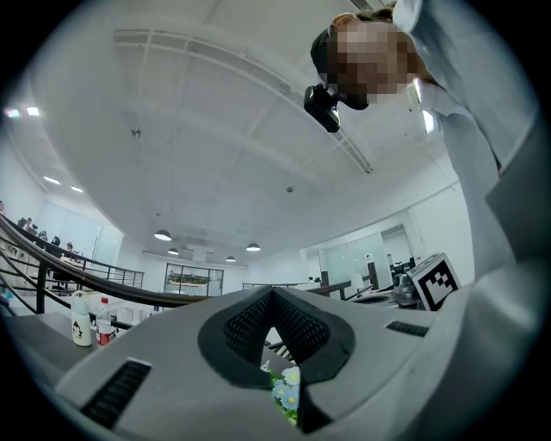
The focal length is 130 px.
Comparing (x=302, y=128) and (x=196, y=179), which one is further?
(x=196, y=179)

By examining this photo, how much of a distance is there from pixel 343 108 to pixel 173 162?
3867 mm

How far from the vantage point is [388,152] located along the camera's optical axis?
2.379m

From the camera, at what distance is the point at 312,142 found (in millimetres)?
2512

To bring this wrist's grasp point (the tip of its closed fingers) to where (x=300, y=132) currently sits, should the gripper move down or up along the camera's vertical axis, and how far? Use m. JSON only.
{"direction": "up", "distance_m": 1.822}

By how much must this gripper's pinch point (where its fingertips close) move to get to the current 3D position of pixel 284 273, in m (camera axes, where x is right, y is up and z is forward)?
(0.356, -2.153, 5.059)

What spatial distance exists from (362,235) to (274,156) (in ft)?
13.297

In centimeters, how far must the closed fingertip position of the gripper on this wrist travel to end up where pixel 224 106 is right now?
275.8

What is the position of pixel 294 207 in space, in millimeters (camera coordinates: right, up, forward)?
(671, 486, 4741)

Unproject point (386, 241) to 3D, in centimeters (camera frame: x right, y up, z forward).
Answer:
(616.0, -119.0, 596.2)

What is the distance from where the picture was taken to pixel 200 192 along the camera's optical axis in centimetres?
369.1

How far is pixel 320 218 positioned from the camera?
395.2cm

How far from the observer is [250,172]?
10.691 ft

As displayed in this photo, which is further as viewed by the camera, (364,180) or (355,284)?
(364,180)

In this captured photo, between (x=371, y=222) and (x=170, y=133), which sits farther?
(x=371, y=222)

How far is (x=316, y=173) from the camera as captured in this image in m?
3.330

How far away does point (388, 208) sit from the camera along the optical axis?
8.091 feet

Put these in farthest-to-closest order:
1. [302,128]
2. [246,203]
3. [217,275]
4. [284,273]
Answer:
[217,275] → [284,273] → [246,203] → [302,128]

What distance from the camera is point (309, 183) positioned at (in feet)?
12.121

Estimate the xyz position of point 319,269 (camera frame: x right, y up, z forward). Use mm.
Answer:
(1989, -2209, 5518)

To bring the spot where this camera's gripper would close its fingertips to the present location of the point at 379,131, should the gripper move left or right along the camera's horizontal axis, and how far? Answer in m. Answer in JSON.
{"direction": "right", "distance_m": 2.133}

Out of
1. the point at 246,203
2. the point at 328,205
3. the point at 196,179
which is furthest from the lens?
the point at 246,203

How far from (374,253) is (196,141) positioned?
6.222 metres

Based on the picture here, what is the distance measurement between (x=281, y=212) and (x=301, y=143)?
283.8cm

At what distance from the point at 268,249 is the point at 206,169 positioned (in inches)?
161.88

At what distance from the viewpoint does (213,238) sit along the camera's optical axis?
6690 millimetres

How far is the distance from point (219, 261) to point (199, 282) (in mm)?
1589
